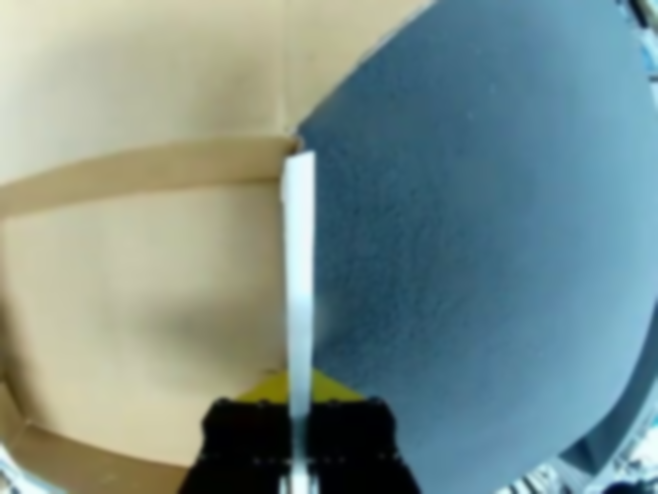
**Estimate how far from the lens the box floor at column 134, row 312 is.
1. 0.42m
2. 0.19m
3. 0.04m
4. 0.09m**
4. 0.09m

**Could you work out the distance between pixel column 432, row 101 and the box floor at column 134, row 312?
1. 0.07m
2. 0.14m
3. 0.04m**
2. 0.14m

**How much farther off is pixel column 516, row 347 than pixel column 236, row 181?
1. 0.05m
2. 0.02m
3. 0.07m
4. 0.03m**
4. 0.03m

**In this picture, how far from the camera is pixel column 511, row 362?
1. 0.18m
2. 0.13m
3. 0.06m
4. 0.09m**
2. 0.13m

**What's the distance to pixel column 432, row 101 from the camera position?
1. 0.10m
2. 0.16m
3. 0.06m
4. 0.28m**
1. 0.10m

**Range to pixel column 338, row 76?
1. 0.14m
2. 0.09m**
2. 0.09m

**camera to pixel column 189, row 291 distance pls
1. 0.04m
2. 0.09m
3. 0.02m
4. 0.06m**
2. 0.09m

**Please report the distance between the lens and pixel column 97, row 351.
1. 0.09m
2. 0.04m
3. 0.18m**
1. 0.09m

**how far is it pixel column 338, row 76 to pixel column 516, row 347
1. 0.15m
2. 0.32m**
1. 0.15m

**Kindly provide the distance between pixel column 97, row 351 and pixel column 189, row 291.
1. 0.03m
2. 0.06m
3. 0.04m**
2. 0.06m

